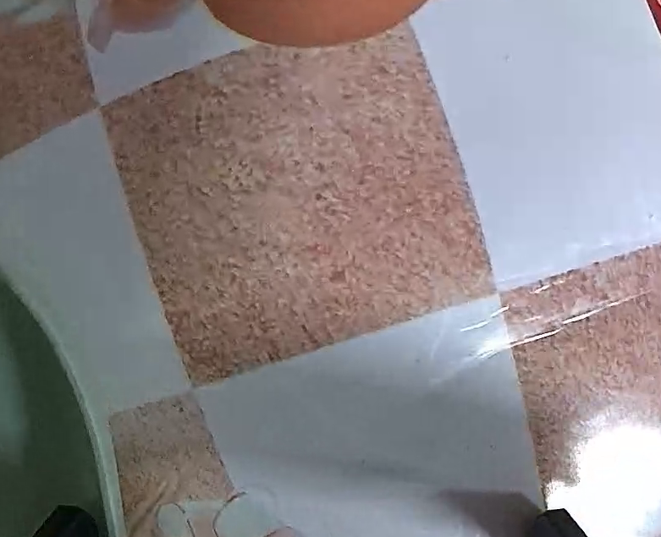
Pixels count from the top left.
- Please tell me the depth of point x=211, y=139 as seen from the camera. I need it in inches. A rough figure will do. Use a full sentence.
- In this image, the depth of point x=211, y=139 is roughly 4 in.
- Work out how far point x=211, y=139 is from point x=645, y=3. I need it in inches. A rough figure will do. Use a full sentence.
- The distance separating point x=211, y=139 and point x=645, y=3 is roughly 5 in.
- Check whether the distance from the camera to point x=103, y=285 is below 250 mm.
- yes
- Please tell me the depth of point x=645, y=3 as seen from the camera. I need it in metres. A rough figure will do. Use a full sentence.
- In this image, the depth of point x=645, y=3 is roughly 0.11 m.
